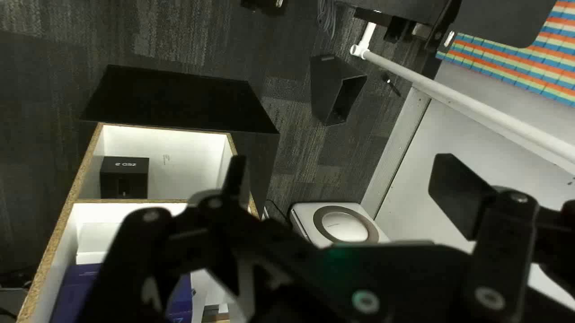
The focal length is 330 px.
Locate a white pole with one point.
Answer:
(475, 104)

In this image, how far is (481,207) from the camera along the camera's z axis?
4.62 inches

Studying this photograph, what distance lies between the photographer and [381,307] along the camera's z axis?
0.214 ft

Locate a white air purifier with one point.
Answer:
(343,224)

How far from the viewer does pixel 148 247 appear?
0.089 meters

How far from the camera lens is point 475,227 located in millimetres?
122

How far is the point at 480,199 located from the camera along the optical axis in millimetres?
117
